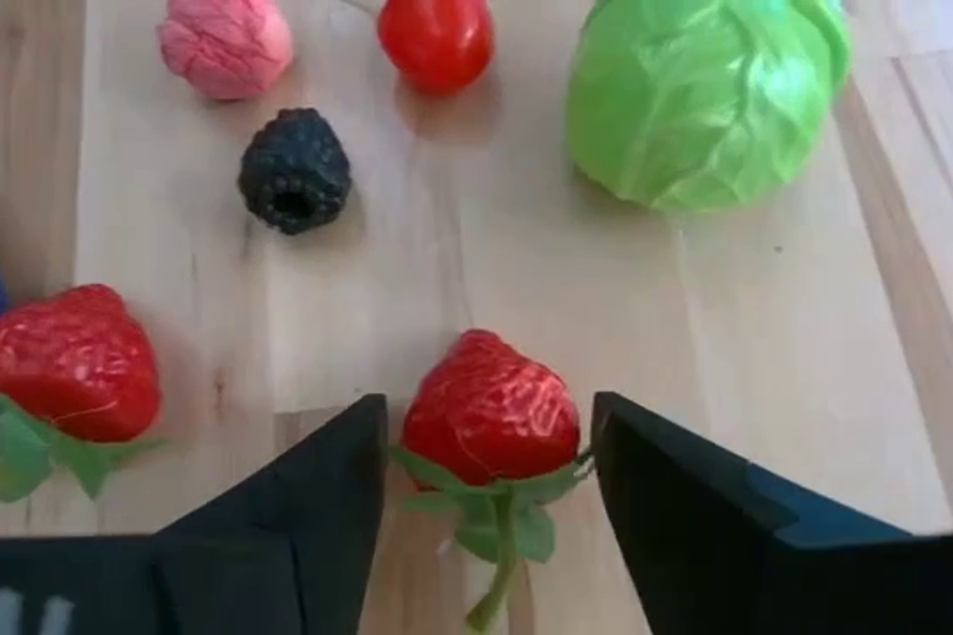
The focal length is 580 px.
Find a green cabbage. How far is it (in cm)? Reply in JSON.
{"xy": [706, 89], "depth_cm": 9.6}
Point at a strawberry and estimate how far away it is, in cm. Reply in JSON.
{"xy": [489, 410], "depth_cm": 9.3}
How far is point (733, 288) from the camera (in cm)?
12.5
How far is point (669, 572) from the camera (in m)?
0.078
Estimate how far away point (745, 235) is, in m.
0.128
